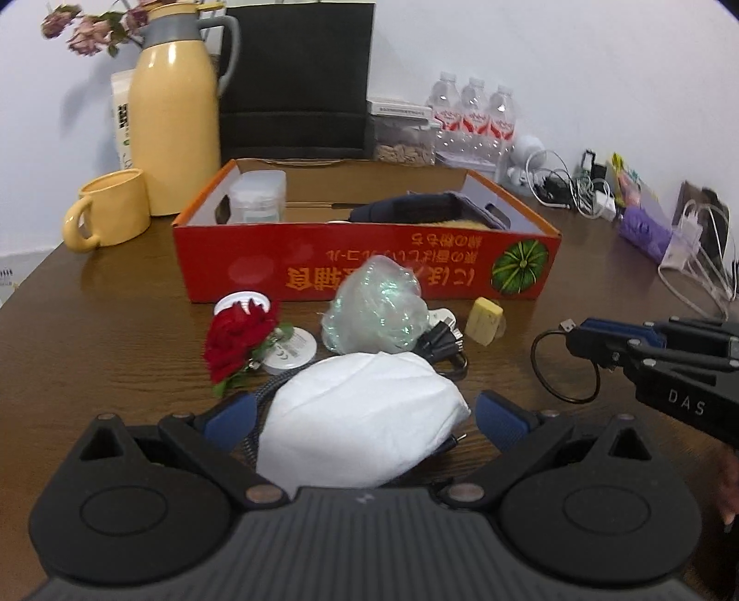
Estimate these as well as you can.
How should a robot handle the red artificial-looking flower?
Grip it gently by its stem or base so that the petals are not crushed.
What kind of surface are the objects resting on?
They are resting on a brown wooden tabletop.
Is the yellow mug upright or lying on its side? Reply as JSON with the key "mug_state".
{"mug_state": "upright"}
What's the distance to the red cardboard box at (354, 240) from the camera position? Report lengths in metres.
0.246 meters
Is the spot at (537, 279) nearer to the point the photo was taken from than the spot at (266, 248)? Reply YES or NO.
NO
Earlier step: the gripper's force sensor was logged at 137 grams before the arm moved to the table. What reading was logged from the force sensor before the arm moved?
137 grams
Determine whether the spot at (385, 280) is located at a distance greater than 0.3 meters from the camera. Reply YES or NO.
NO
